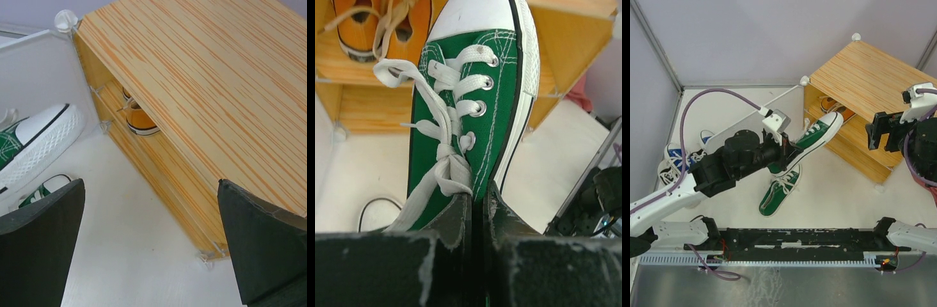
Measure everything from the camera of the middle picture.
Give the 3D distance separating the green sneaker near column 472, row 95 and the shoe cabinet near column 351, row 102. I need it in cm.
Roughly 44.3 cm.

what is distance of the shoe cabinet near column 351, row 102 to the camera
I need it in cm.
Estimated at 51.2 cm.

How far is the spot at column 442, row 104 located from the spot at column 445, row 193, in cm?
About 5.3 cm.

The spot at column 392, row 12 vs the spot at column 442, row 104: is the first one nearer the camera? (Y/N)
N

From where the camera stands, is the spot at column 612, row 98 or the green sneaker near column 472, row 95 closer?
Should be the green sneaker near column 472, row 95.

How far off is the spot at column 603, row 174 from whoever took this picture, in cm?
That's 43.3 cm.

